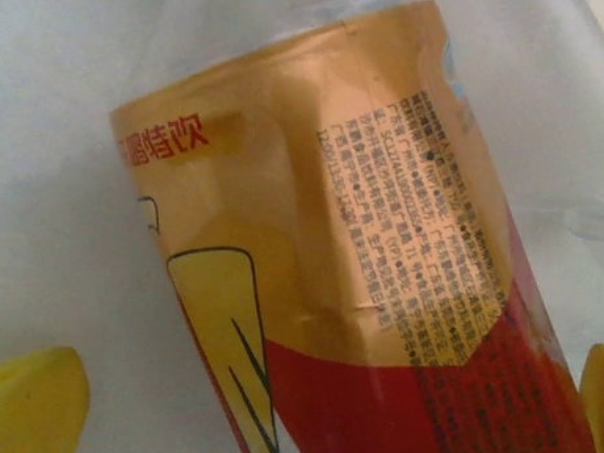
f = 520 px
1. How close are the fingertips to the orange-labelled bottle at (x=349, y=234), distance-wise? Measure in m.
0.042 m
